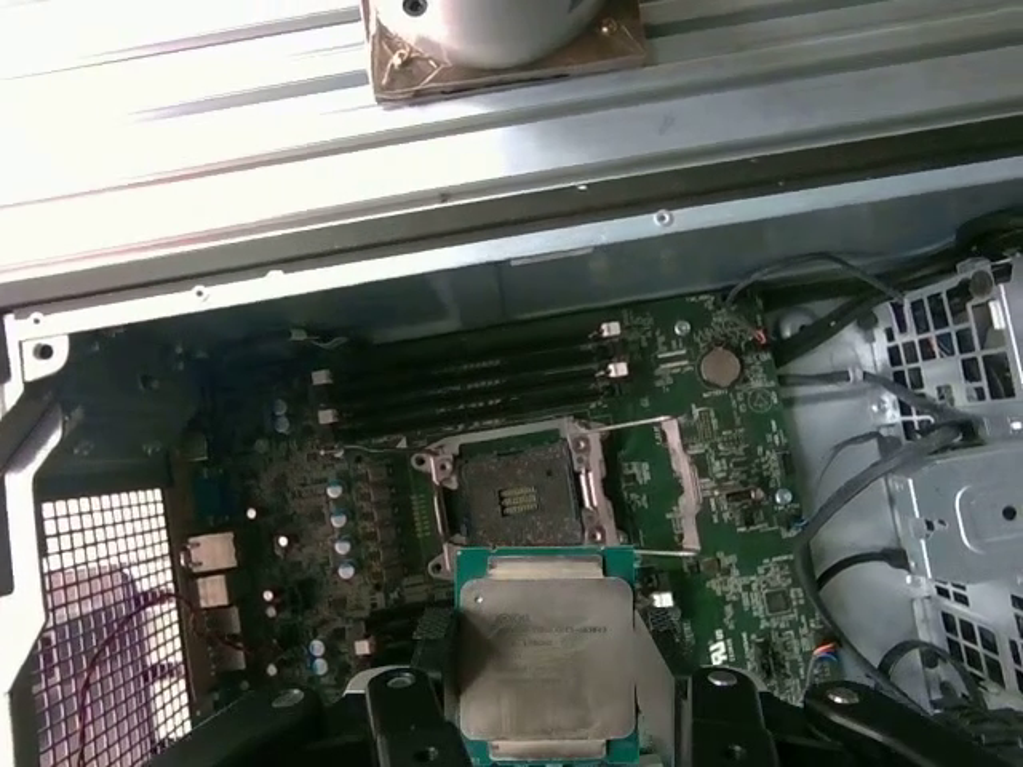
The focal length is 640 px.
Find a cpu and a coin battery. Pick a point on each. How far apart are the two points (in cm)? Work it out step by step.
Cpu: at (544, 655), depth: about 15.6 cm
Coin battery: at (721, 366), depth: about 32.5 cm
Difference in the image plane: about 12.7 cm
Depth difference = 32.5 - 15.6 = 16.9 cm
Distance = sqrt(difference in the image plane^2 + depth difference^2) = sqrt(12.7^2 + 16.9^2) = 21.1 cm
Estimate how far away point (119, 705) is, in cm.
24.2
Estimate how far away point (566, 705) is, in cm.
15.5
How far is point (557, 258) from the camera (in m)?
0.233
